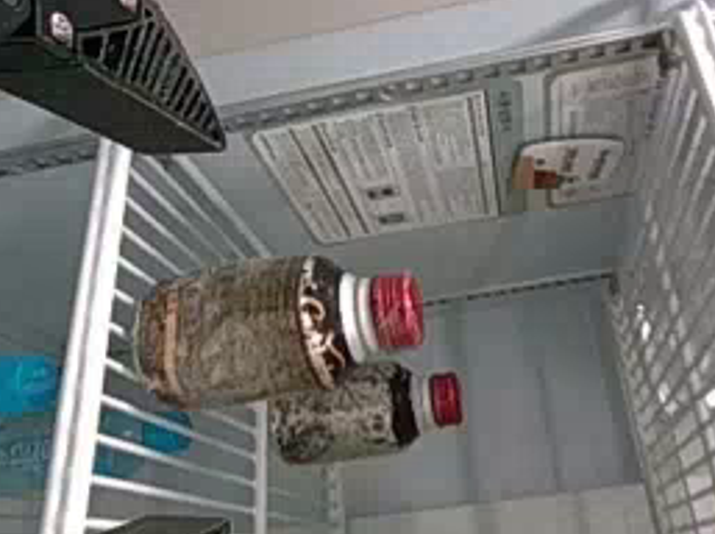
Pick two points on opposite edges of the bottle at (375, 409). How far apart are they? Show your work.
Actual span ≈ 12.8 cm
Edge pixels: (270, 427), (459, 395)
Span in the image = sqrt((459 - 270)^2 + (427 - 395)^2) = 192 px
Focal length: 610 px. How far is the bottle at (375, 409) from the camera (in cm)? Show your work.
Depth = focal length * actual span / span in the image = 610 * 12.8 / 192 = 40.7 cm
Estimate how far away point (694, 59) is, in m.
0.26
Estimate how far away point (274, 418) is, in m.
0.41
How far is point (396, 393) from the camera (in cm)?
40.0
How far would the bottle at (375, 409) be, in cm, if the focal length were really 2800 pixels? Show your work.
Depth = focal length * actual span / span in the image = 2800 * 12.8 / 192 = 186.7 cm
